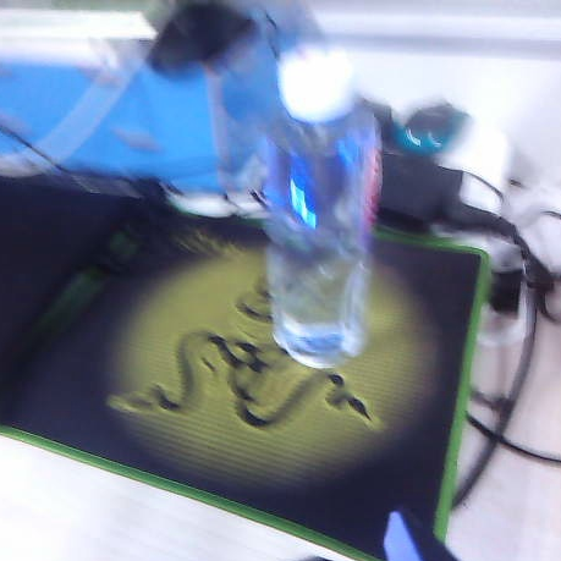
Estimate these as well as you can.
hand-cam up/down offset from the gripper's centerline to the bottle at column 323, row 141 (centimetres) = 0.5 up
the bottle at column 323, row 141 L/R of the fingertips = right
